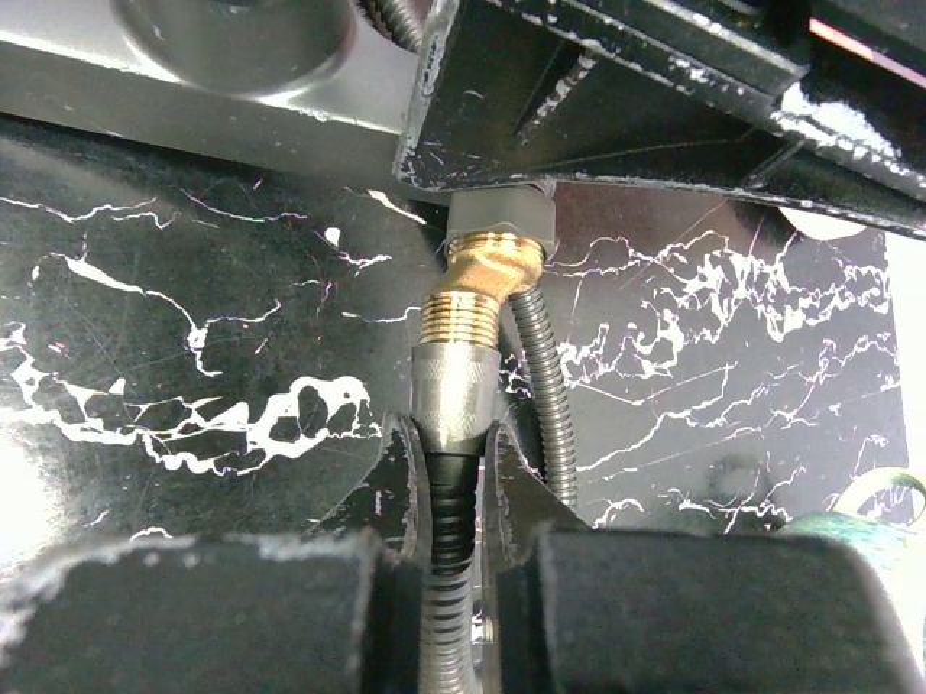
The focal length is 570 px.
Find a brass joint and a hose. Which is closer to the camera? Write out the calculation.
Brass joint: at (494, 266), depth ≈ 13.7 cm
Hose: at (557, 420), depth ≈ 22.9 cm
Compare the depths: 13.7 < 22.9
Closer to the camera: brass joint
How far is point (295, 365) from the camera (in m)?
0.190
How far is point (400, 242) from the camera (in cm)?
21.6
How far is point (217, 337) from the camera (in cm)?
17.7
